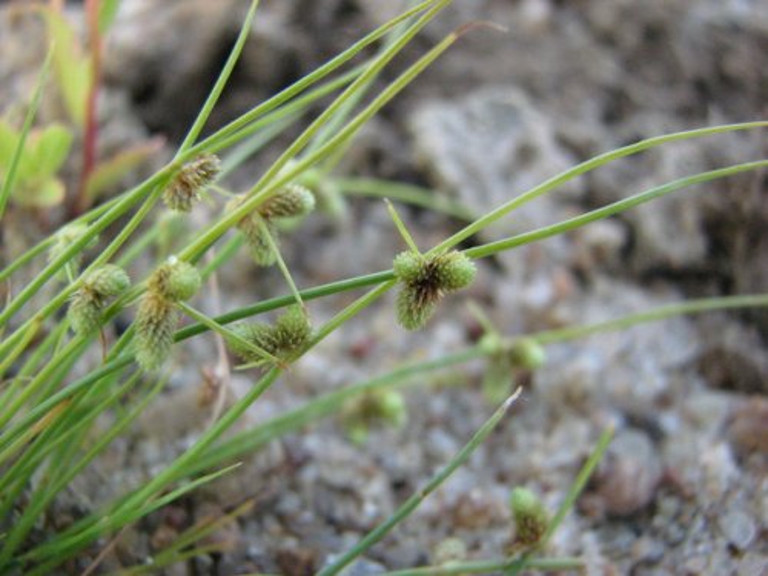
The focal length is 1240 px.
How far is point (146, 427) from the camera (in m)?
0.09
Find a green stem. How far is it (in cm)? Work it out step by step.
Pixel: (315, 157)
Edges: (183, 258), (453, 34)
Span in the image = √((453 − 183)² + (258 − 34)²) = 351 px
Actual span ≈ 1.9 cm
Distance = focal length × actual span ÷ span in the image = 1240 × 1.9 ÷ 351 = 6.7 cm
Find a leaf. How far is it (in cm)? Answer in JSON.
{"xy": [69, 65], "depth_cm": 9.4}
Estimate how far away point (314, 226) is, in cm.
11.3
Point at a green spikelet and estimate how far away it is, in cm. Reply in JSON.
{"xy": [269, 217], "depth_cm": 7.0}
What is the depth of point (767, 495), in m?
0.08
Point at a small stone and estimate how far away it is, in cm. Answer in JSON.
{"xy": [628, 475], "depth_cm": 9.0}
